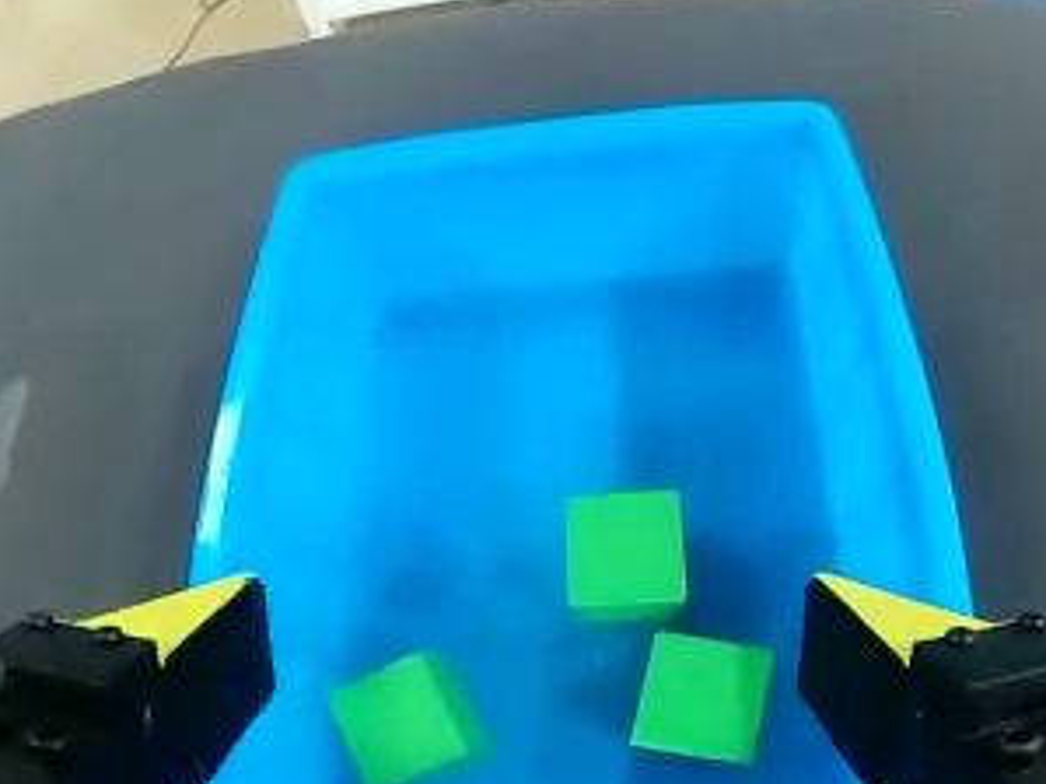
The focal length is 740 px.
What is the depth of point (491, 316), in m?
0.258
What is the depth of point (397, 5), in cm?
144.6
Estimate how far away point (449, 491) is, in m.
0.227
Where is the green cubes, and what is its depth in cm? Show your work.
Position in the image: (627, 551)
Edge pixels: (626, 491), (626, 621)
Apparent size = 621 - 491 = 130 px
Actual size: about 3.3 cm
Distance from the camera = focal length * actual size / apparent size = 740 * 3.3 / 130 = 18.8 cm
